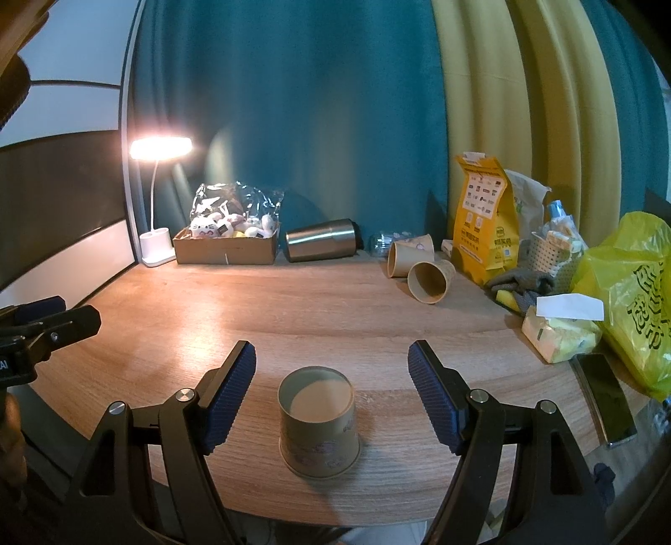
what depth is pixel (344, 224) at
577 millimeters.
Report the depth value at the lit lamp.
563 millimeters.
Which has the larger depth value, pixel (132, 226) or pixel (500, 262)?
Pixel (132, 226).
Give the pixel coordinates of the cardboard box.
(227, 247)
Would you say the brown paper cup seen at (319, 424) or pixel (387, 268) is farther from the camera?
Pixel (387, 268).
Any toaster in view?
No.
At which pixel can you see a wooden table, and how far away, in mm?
(336, 319), 386 millimeters
